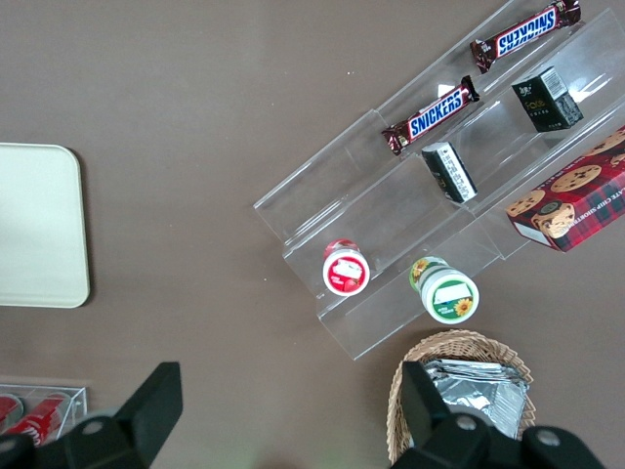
Relative to the camera, the spot at pixel (354, 21) sits at a depth of 0.536 m.
Relative to the camera, the spot at pixel (386, 176) sits at a depth of 0.566 m.
Relative to the camera, the spot at pixel (204, 201) sits at a depth of 0.585 m.
Relative to the camera, the spot at pixel (102, 304) sits at a depth of 0.618 m.
Relative to the camera, the spot at pixel (520, 277) sits at a depth of 0.610 m.
